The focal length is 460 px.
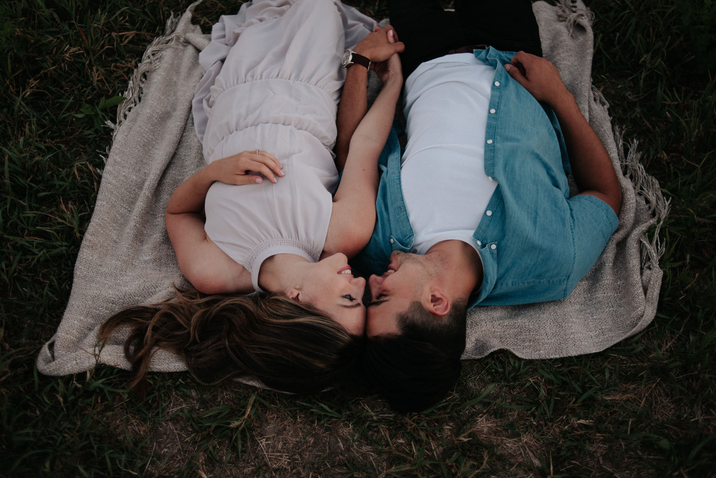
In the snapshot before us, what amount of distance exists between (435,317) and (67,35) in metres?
3.36

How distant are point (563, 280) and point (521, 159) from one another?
0.74m

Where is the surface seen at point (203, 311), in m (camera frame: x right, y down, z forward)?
(-0.83, 0.39, 2.50)

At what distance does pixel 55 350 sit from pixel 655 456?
3.25 meters

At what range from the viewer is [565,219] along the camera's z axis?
257cm

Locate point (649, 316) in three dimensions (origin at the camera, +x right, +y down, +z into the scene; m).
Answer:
(1.68, 0.45, 2.67)

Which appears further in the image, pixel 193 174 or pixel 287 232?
pixel 193 174

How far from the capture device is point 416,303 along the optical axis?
2.30m

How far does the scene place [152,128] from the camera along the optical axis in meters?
3.34

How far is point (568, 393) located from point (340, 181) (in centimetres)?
178

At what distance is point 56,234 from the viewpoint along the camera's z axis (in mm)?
2854

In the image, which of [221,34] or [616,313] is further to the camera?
[221,34]

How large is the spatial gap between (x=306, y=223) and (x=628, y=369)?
202 centimetres

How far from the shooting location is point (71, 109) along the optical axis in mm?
3285

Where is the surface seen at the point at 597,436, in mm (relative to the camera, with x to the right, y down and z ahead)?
(1278, 1057, 2471)

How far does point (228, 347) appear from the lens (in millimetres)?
2426

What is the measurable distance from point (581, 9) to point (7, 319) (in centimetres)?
443

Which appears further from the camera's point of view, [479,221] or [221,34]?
[221,34]

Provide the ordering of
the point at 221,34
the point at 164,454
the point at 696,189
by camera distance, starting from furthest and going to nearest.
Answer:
the point at 221,34 → the point at 696,189 → the point at 164,454

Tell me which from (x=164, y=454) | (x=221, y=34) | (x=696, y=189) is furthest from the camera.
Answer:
(x=221, y=34)

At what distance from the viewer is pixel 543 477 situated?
7.94ft

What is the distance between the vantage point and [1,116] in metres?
3.09

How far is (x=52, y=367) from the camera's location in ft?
8.16
